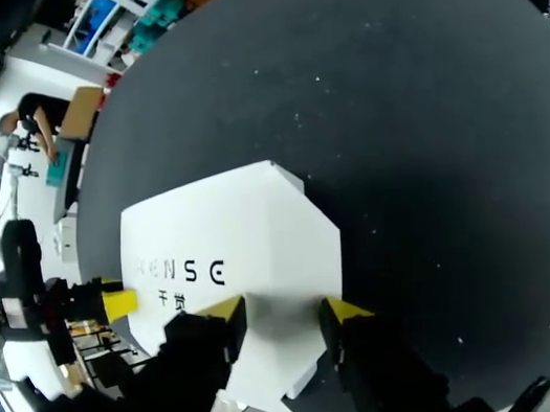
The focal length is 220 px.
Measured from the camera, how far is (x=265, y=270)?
4.47 inches

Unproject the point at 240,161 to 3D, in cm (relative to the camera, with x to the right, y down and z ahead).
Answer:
(-2.9, -3.8, 18.3)

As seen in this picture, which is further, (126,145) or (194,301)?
(126,145)

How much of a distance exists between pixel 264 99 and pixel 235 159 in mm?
61

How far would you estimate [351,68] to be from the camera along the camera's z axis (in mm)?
146

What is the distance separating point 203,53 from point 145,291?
12.27 inches

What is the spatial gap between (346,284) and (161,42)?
60.8 cm

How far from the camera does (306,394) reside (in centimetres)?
12.7

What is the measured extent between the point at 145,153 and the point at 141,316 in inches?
8.72

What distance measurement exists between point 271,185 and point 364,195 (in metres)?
0.060

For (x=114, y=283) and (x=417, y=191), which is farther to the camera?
(x=114, y=283)

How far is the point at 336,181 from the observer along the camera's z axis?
0.142 metres

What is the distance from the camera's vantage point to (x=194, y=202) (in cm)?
14.3

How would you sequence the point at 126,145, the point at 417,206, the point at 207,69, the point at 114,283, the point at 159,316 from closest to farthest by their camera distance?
the point at 417,206 → the point at 159,316 → the point at 114,283 → the point at 207,69 → the point at 126,145

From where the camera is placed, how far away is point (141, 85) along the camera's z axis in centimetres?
35.3

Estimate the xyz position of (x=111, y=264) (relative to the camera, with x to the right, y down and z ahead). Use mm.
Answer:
(-295, 101, 304)

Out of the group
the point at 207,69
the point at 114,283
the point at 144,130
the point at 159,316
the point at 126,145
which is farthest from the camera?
the point at 126,145

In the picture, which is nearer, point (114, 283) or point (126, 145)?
point (114, 283)

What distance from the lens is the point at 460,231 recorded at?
9.8 cm

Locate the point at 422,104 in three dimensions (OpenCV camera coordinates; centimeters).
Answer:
(10.4, -7.4, 11.7)

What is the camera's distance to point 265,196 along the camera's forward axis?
122mm

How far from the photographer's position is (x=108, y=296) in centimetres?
14.1

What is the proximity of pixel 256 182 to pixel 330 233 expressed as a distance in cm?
5.0
